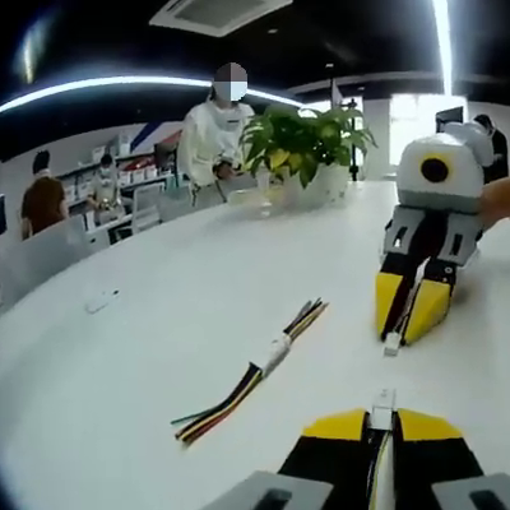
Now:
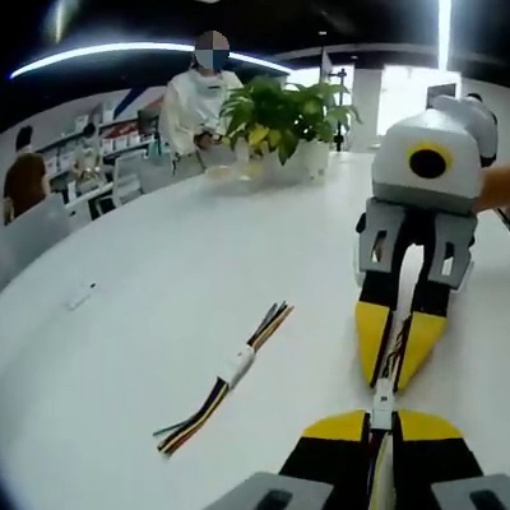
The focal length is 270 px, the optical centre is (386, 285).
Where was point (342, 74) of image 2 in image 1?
[352, 104]
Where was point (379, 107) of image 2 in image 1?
[390, 137]
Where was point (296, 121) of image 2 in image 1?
[314, 147]
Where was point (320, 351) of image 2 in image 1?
[358, 339]
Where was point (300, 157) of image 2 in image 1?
[320, 180]
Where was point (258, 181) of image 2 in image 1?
[280, 205]
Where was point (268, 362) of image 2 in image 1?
[304, 351]
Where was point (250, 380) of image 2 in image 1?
[285, 368]
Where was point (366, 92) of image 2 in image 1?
[376, 122]
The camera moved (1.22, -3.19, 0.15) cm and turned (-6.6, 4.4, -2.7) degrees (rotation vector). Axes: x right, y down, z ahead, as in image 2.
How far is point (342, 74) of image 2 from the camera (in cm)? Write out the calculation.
In image 1: (352, 104)
Lens distortion: too large to triangulate
Estimated depth ≈ 162.0 cm
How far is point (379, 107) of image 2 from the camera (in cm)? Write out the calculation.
In image 1: (390, 137)
Lens distortion: too large to triangulate
Estimated depth ≈ 423.6 cm
